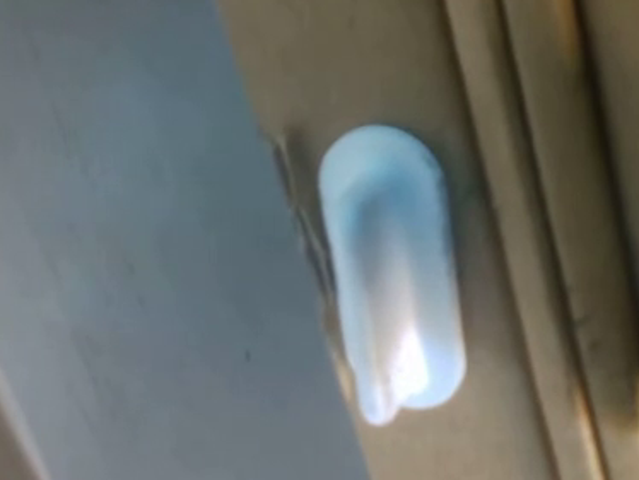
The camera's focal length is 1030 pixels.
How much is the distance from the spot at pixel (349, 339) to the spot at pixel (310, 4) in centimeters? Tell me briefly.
Roughly 4.1 centimetres.
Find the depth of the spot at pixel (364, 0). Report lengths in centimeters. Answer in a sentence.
Its depth is about 11.2 centimetres.
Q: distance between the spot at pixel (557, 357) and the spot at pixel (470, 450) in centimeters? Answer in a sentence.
I get 2.0 centimetres.
